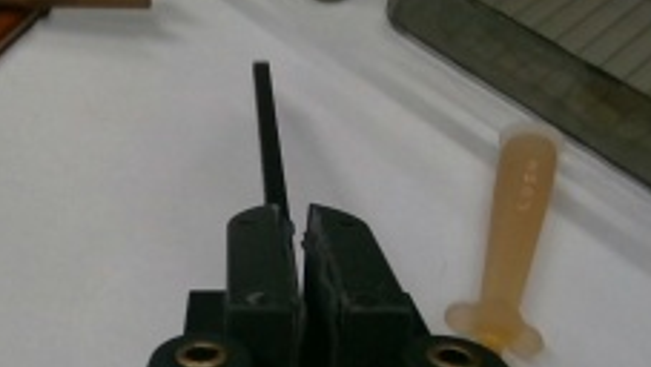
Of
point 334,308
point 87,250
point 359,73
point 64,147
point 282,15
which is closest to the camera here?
point 334,308

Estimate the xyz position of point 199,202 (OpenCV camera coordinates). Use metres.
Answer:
(-0.045, 0.007, 0.217)

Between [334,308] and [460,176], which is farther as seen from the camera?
[460,176]

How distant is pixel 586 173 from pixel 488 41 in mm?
58

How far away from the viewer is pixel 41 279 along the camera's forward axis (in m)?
0.20

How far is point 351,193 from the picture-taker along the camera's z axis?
22.3cm

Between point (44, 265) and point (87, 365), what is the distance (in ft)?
0.14

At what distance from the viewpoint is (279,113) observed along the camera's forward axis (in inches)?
9.64

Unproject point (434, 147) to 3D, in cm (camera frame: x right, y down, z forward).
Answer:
(3.9, -1.3, 23.8)

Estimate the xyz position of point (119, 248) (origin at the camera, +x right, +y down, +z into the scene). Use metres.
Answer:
(-0.070, 0.022, 0.204)

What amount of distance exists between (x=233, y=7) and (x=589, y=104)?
152mm

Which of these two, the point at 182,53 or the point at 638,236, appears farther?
the point at 182,53

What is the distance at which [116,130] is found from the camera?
9.28 inches

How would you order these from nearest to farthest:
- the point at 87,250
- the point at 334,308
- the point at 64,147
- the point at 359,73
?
1. the point at 334,308
2. the point at 87,250
3. the point at 64,147
4. the point at 359,73

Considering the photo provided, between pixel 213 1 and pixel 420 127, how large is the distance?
115 millimetres

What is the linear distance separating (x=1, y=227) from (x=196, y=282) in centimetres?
7.5

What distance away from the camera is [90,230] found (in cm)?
20.8

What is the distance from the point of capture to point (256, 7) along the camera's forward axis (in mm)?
284

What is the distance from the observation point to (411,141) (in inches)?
9.40

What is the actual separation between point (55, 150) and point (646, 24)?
0.24 m

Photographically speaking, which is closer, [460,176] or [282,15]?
[460,176]

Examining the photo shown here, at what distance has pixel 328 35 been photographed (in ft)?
0.90

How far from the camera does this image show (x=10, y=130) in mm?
233
